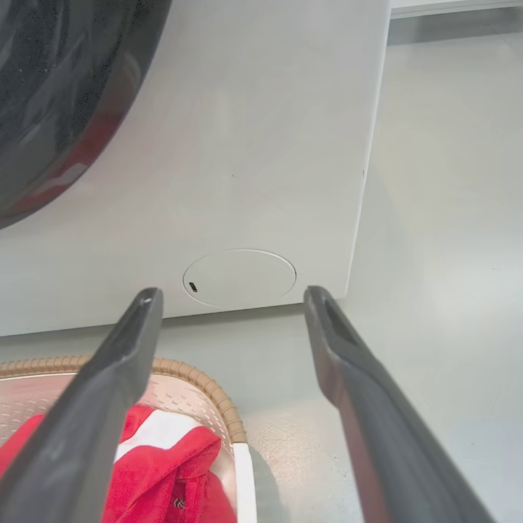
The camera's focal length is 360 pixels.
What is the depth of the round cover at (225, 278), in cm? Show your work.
Actual size: about 12.1 cm
Edge pixels: (183, 281), (295, 275)
Apparent size = sqrt((295 - 183)^2 + (281 - 275)^2) = 112 px
Distance from the camera = focal length * actual size / apparent size = 360 * 12.1 / 112 = 38.9 cm
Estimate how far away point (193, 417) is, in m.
0.307
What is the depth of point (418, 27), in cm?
87.3
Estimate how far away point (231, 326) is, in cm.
45.8
